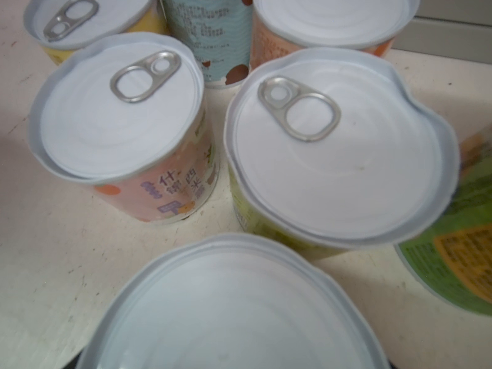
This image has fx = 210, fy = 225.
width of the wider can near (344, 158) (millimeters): 74
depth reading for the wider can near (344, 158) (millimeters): 71
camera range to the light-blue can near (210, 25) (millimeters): 124
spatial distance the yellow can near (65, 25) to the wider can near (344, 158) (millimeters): 152
